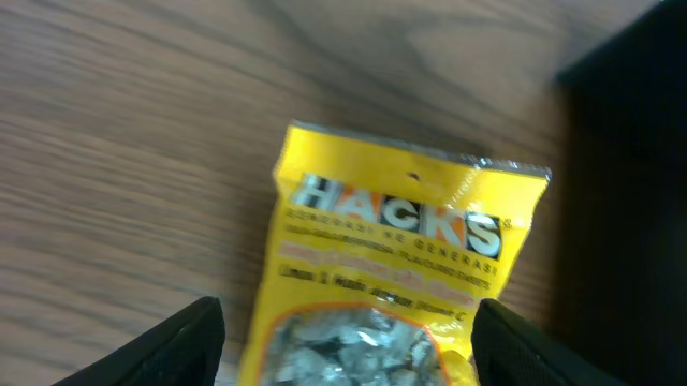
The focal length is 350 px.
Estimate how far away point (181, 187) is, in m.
0.167
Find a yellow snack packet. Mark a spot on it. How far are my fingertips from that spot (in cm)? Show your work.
Where the fingertips would meet: at (342, 316), depth ~ 9.5 cm
Yellow snack packet: at (402, 218), depth ~ 14.5 cm
Ahead = object depth - fingertip depth = 14.5 - 9.5 = 5.0 cm
Right of the fingertips ~ 2.4 cm
Down from the fingertips ~ -2.3 cm
Total distance = sqrt(ahead**2 + right**2 + down**2) = sqrt(5.0**2 + 2.4**2 + (-2.3)**2) = 6.0 cm
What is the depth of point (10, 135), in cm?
16.1
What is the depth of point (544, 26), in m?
0.234
